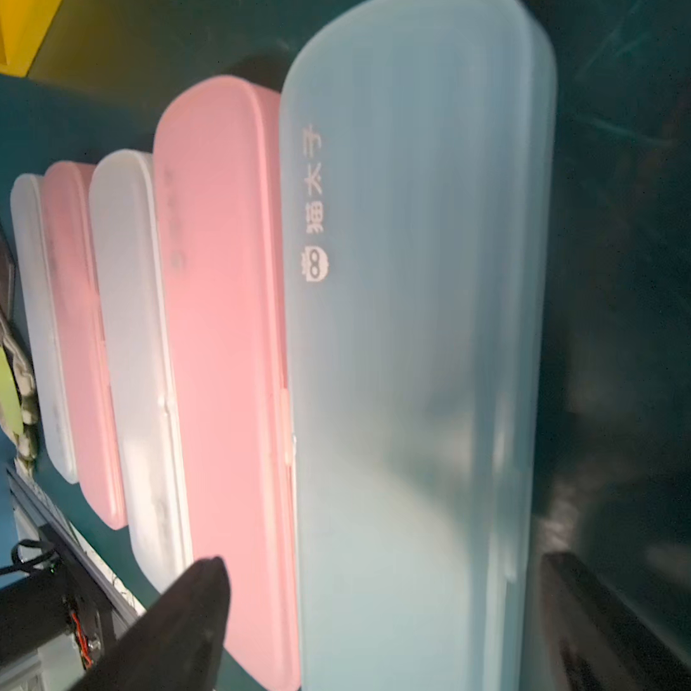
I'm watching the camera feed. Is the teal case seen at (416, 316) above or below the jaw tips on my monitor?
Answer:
Above.
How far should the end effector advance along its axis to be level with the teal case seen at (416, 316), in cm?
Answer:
2.9 cm.
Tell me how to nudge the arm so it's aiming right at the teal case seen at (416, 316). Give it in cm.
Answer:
Right by 0.9 cm, up by 4.8 cm.
